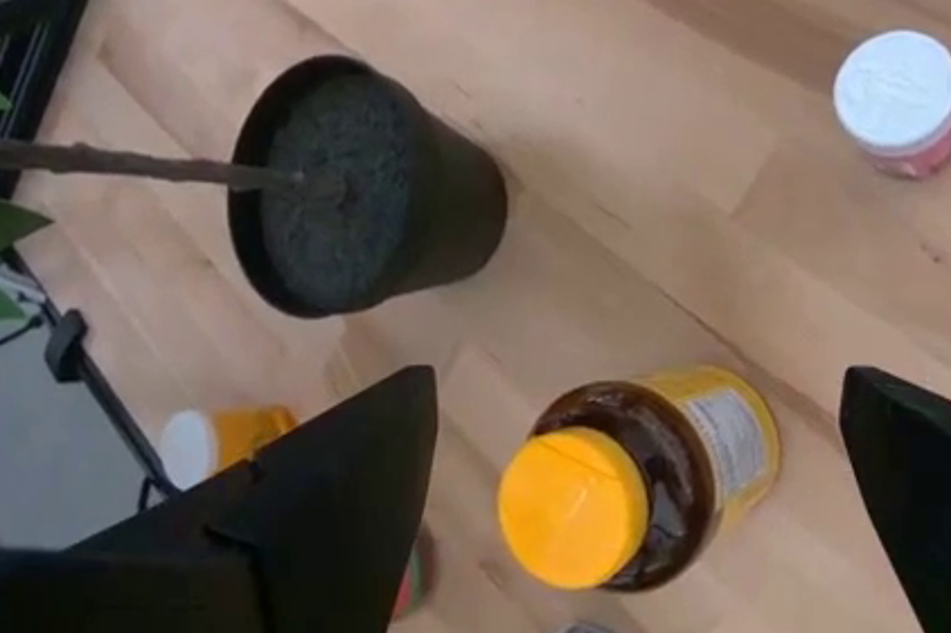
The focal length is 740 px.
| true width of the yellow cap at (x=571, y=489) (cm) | 5 |
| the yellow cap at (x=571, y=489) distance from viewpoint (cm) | 22 |
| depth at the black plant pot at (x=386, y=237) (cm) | 33 |
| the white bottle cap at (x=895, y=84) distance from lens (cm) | 24 |
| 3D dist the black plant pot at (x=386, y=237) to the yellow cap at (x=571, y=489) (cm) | 16 |
